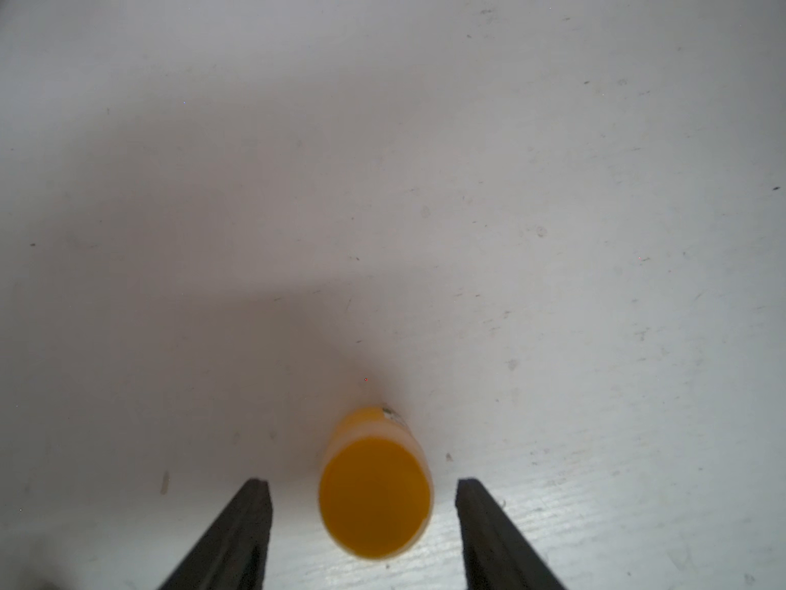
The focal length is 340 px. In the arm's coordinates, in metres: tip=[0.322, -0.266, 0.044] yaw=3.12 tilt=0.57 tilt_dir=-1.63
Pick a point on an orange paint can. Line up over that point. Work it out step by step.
Orange paint can: at (374, 503)
Spot straight below the gripper: (365, 492)
Error right in the picture ≈ 0.003 m
Error up in the picture ≈ -0.003 m
Picture right, in the arm's axes = (cos(yaw), sin(yaw)) = (cos(3.12), sin(3.12)) = (-1.000, 0.022)
Picture up, in the arm's axes = (-sin(yaw), cos(yaw)) = (-0.022, -1.000)
Move = error right × picture right + error up × picture up = 0.003 × (-1.000, 0.022) + (-0.003) × (-0.022, -1.000) = (-0.003, 0.003) m
Goal = tip + move = (0.322, -0.266) + (-0.003, 0.003) = (0.319, -0.263) m
Distance to move = √((-0.003)² + 0.003²) = 0.004 m
Lined up before the move (within 0.02 m)? 0.004 < 0.02, so yes
